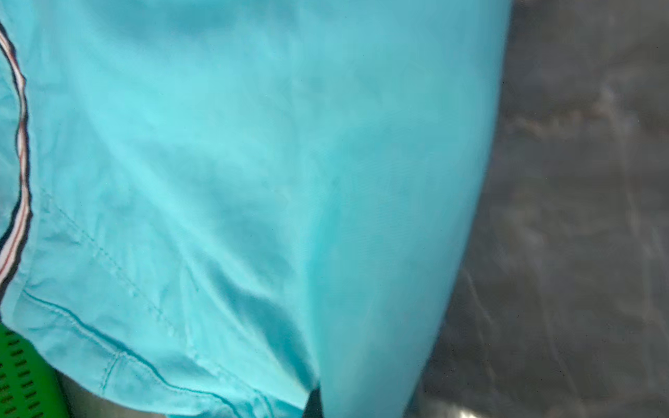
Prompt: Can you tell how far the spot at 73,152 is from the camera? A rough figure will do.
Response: 14 cm

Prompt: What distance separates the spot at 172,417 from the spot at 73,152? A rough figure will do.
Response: 11 cm

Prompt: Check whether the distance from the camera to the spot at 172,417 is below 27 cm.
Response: Yes

